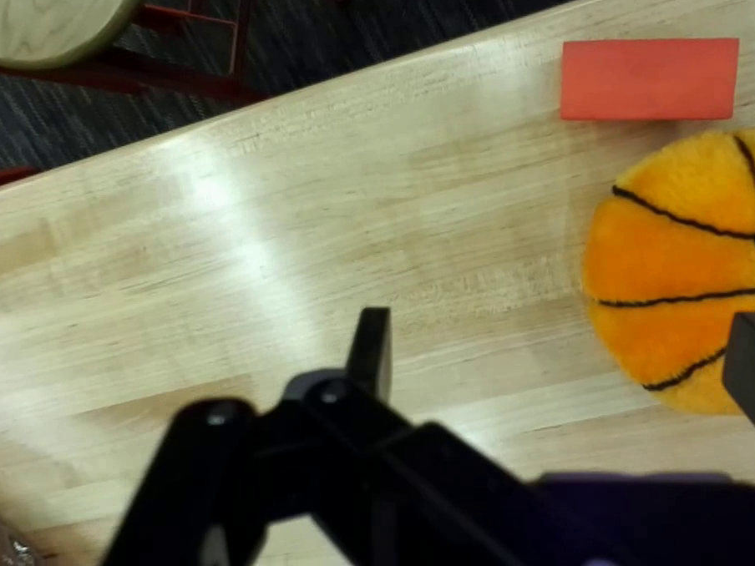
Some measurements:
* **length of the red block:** 80 mm
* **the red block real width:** 37 mm
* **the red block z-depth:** 291 mm
